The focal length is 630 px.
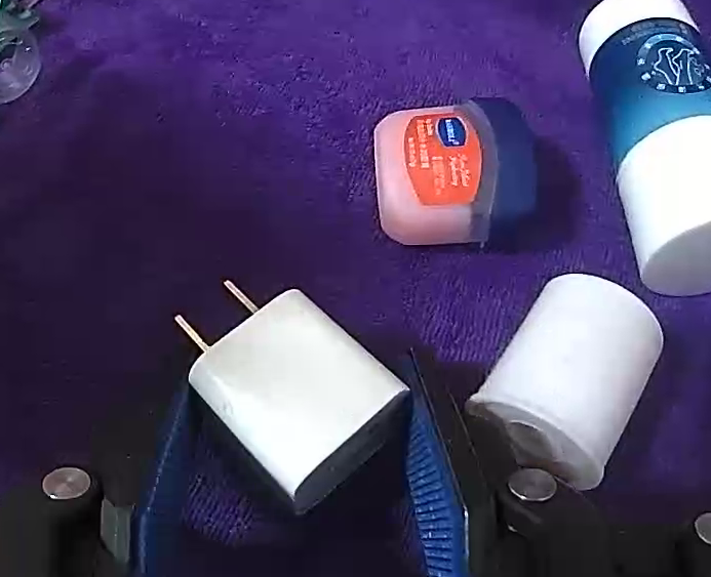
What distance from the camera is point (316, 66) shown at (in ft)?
0.573

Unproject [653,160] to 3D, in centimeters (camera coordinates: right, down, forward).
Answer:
(6.4, -2.5, 12.3)

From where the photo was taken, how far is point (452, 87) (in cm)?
17.0

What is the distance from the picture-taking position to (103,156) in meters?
0.160

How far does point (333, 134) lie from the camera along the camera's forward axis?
0.534ft

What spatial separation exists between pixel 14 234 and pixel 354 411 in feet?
0.349

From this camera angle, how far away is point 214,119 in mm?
166

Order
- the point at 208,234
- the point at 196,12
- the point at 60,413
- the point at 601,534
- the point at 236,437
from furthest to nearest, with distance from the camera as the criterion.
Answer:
the point at 196,12
the point at 208,234
the point at 60,413
the point at 236,437
the point at 601,534

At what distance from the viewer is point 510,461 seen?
9.0 cm

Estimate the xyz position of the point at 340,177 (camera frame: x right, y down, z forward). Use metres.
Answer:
(-0.004, -0.028, 0.156)

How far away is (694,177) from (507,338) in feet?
0.171

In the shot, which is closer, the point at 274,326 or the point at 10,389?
the point at 274,326

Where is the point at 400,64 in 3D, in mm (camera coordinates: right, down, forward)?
(14, -64, 174)

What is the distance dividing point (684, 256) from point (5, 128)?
18.6cm

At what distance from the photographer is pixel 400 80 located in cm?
17.1

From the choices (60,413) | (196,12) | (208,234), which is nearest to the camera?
(60,413)

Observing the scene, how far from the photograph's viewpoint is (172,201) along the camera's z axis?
0.503 feet

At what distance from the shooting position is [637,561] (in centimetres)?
7.4

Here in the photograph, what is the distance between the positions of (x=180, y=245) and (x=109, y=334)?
28 mm

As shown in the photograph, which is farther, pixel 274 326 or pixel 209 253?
pixel 209 253

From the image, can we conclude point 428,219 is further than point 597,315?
Yes

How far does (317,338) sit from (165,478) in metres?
0.036

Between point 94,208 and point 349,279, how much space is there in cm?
6.9
